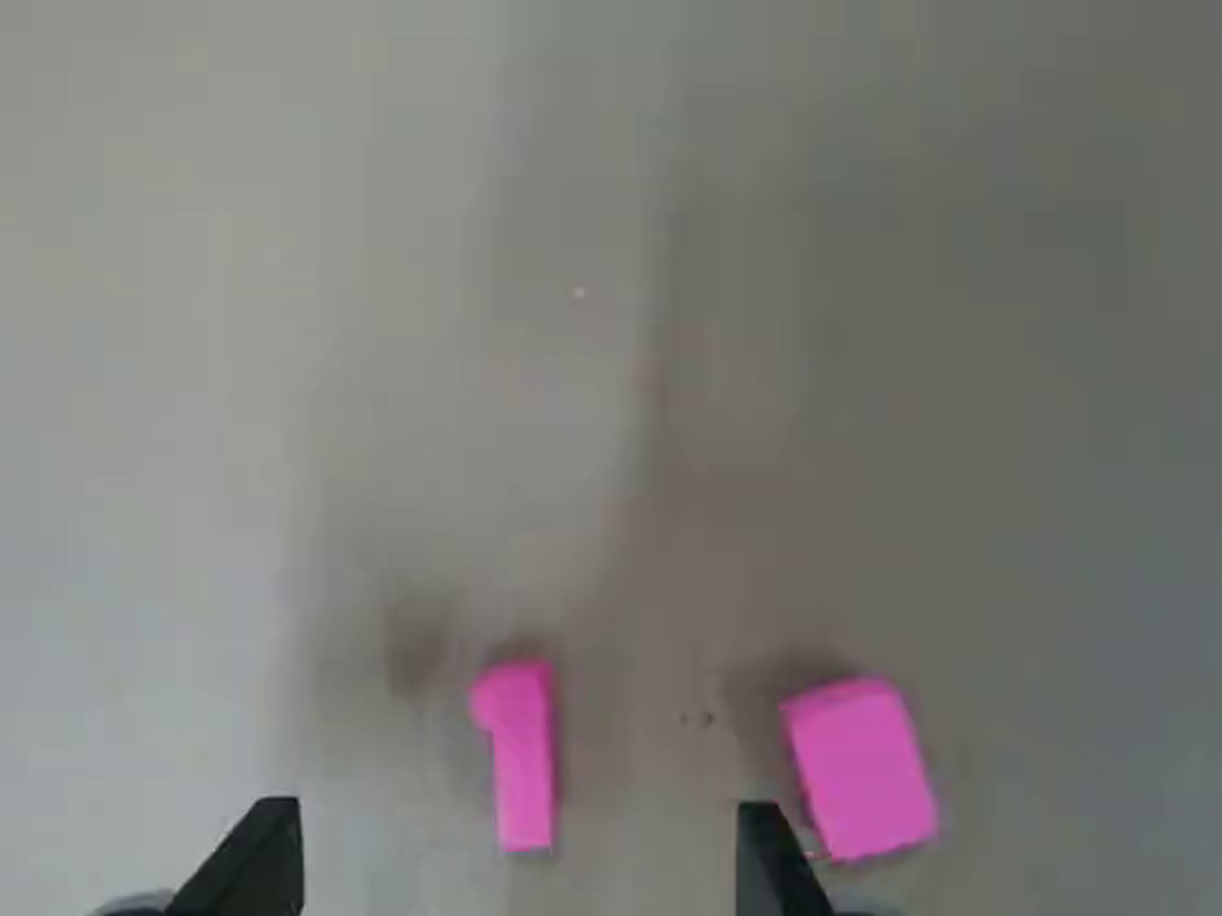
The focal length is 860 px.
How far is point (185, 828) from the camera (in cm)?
19.5
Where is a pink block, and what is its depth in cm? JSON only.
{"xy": [848, 730], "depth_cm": 17.2}
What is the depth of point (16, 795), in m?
0.197
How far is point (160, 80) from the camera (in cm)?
17.4
